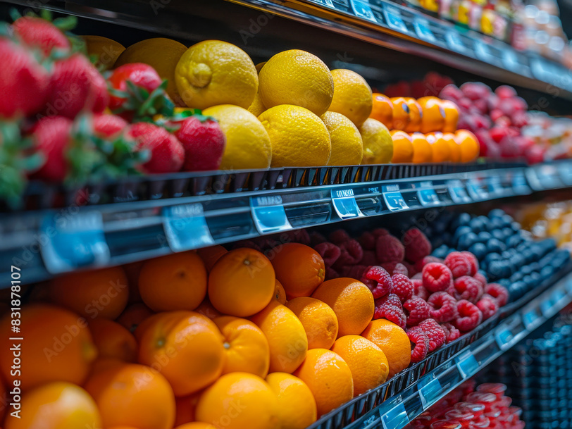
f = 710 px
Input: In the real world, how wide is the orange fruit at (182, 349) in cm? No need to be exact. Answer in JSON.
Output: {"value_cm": 7}
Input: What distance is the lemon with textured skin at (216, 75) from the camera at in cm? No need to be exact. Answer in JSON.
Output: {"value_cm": 59}
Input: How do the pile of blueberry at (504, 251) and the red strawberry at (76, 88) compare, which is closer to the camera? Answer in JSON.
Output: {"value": "red strawberry"}
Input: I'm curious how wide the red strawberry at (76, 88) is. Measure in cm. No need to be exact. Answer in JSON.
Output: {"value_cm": 4}
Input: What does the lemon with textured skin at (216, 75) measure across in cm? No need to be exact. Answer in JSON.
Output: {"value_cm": 7}
